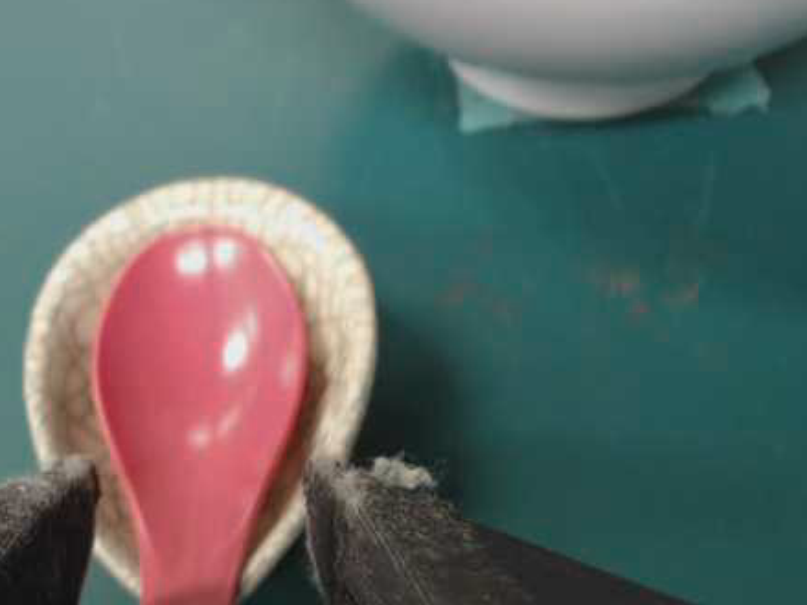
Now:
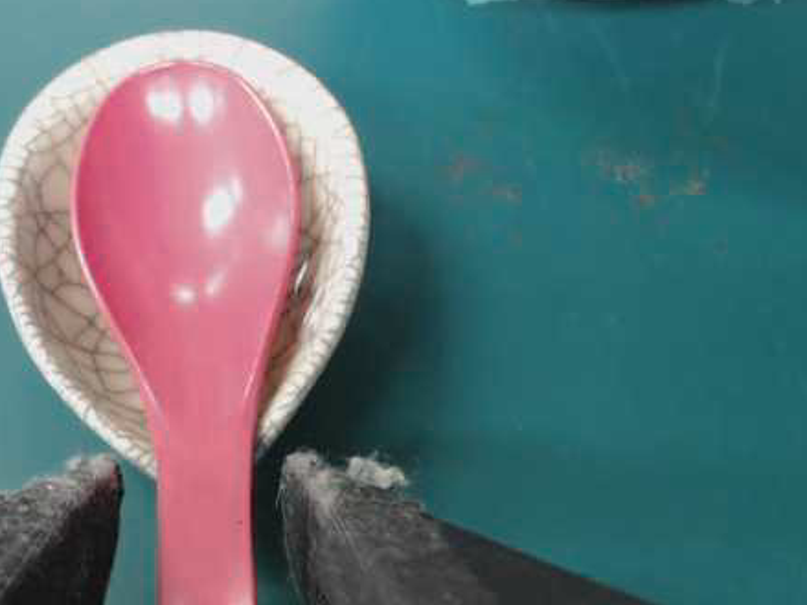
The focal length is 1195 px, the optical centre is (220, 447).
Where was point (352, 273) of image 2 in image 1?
[350, 401]
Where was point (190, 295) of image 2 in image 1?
[198, 427]
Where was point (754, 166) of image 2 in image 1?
[745, 273]
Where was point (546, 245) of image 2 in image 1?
[546, 359]
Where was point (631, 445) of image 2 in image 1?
[635, 552]
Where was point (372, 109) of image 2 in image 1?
[374, 235]
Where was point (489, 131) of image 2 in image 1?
[487, 251]
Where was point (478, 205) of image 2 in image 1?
[479, 323]
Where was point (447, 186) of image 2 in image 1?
[448, 306]
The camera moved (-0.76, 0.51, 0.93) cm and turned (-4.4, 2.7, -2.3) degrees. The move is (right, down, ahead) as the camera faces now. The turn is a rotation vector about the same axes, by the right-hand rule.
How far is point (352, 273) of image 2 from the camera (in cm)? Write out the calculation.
Same point in image 1: (350, 401)
Lens distortion: small
Without the rotation = (350, 401) rotated by (4.4, -2.7, 2.3) degrees = (297, 313)
Disparity in x = 297 - 352 = -55 px
Pixels from centre = 297 - 220 = 77 px
Depth = (focal length * move right - pixels from centre * move ahead) / disparity = (1195 * (-0.76) - 77 * 0.93) / (-55) = (-908.2 - 71.61) / (-55) = -979.81 / (-55) = 17.8 cm
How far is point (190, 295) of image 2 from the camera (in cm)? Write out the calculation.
Same point in image 1: (198, 427)
Lens distortion: small
Without the rotation = (198, 427) rotated by (4.4, -2.7, 2.3) degrees = (144, 333)
Disparity in x = 144 - 190 = -46 px
Pixels from centre = 144 - 220 = -76 px
Depth = (focal length * move right - pixels from centre * move ahead) / disparity = (1195 * (-0.76) - (-76) * 0.93) / (-46) = (-908.2 - (-70.68)) / (-46) = -837.52 / (-46) = 18.2 cm
